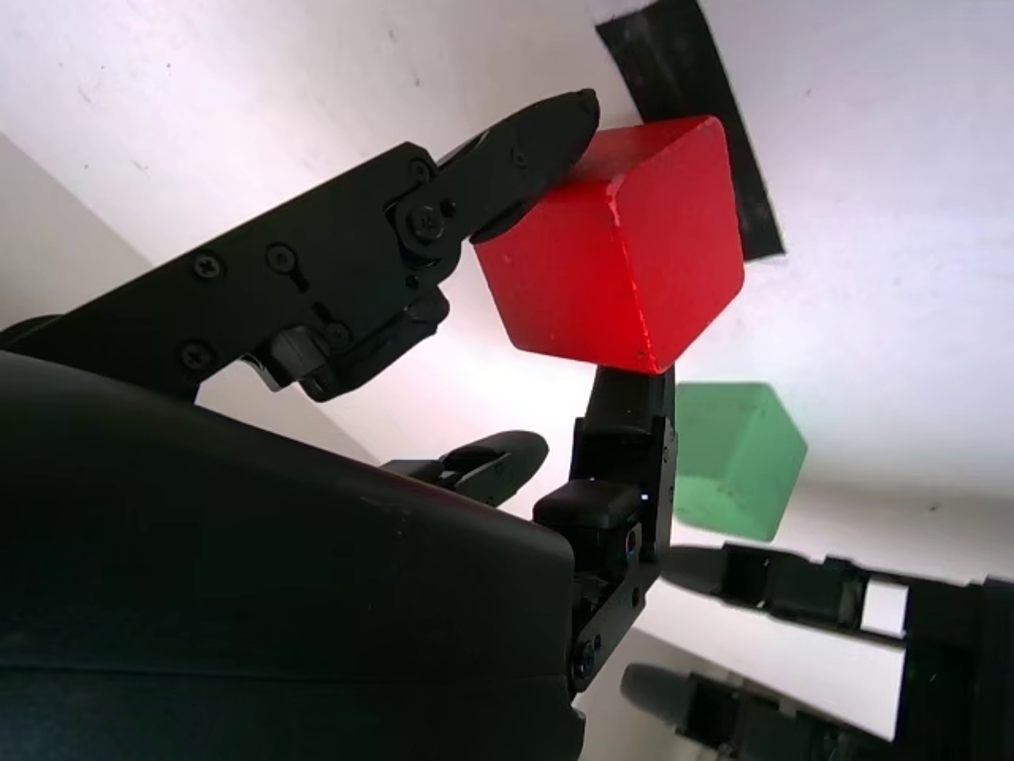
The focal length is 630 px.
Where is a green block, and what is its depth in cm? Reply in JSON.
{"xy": [728, 462], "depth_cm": 24.3}
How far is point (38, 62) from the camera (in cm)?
36.4
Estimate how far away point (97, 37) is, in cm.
30.6
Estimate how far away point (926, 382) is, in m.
0.210
